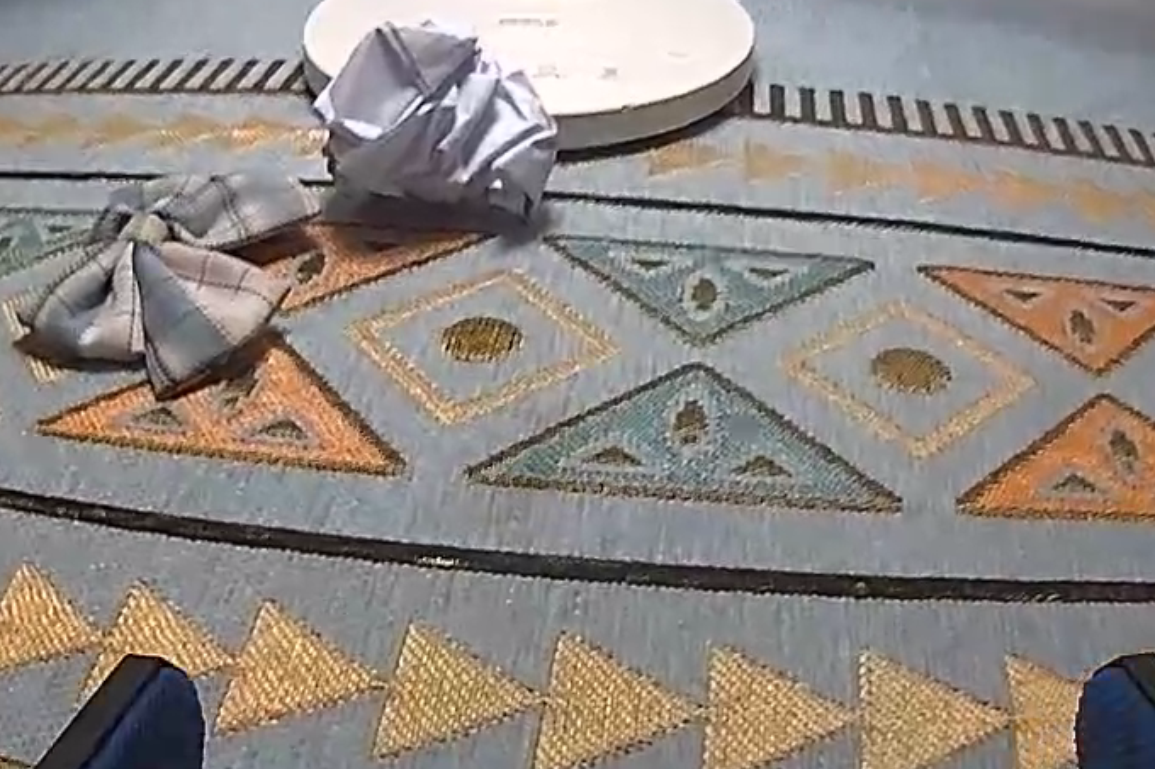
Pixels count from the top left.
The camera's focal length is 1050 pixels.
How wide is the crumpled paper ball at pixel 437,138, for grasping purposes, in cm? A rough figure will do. 6 cm
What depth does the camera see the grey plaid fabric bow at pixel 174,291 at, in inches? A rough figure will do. 9 in
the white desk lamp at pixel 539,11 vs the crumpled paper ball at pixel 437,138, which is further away The white desk lamp
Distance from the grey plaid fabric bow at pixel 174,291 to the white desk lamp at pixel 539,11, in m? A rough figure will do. 0.18 m
